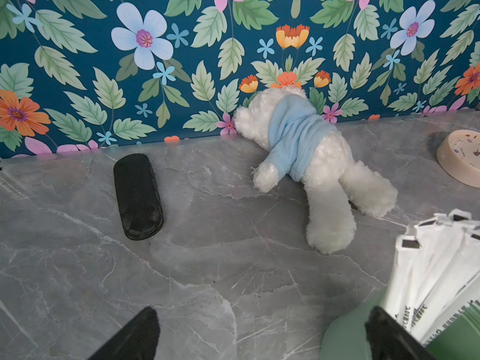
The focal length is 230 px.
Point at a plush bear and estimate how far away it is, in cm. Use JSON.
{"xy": [303, 142], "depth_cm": 36.5}
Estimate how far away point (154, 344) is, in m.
0.09
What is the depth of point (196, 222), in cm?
38.6
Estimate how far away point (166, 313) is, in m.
0.31
